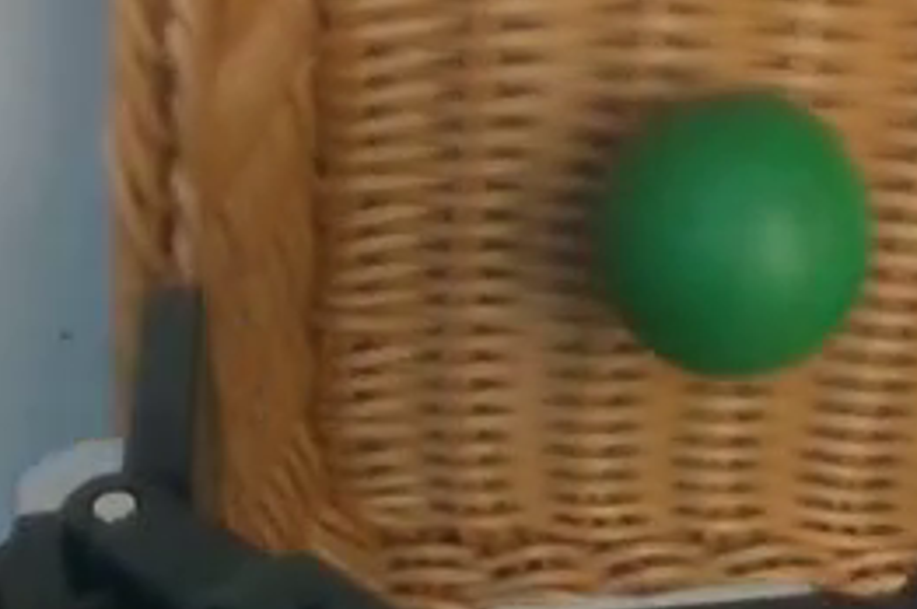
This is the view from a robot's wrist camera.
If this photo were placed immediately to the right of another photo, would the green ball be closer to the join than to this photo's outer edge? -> no
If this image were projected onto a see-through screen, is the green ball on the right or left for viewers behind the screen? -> left
